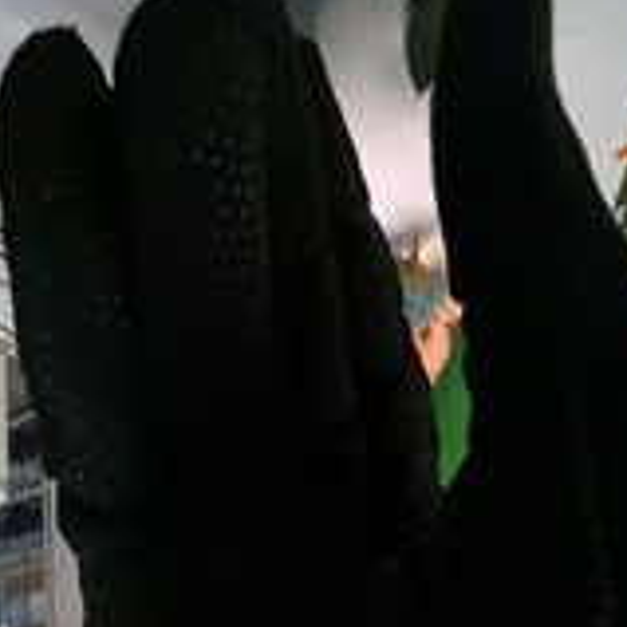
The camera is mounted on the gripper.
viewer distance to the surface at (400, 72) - 139 mm.
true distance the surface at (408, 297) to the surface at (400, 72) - 105 mm.
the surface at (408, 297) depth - 234 mm.
